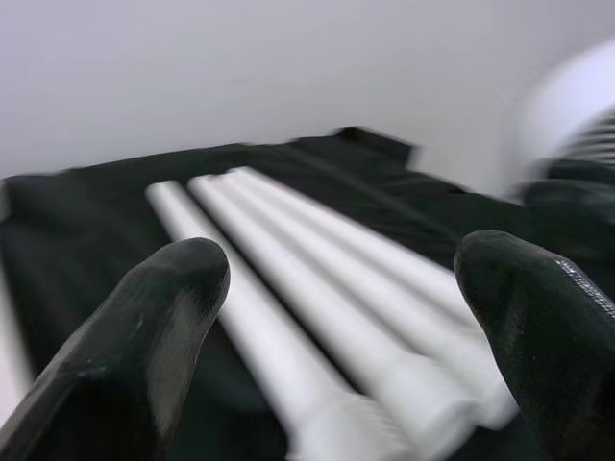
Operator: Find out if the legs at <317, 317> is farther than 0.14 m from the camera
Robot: Yes
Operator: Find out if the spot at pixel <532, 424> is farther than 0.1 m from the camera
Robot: No
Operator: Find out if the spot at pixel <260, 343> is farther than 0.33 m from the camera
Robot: No
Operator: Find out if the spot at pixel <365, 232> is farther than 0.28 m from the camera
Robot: Yes
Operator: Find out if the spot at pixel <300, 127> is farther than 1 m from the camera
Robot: No
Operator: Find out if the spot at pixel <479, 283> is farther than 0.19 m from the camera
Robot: No
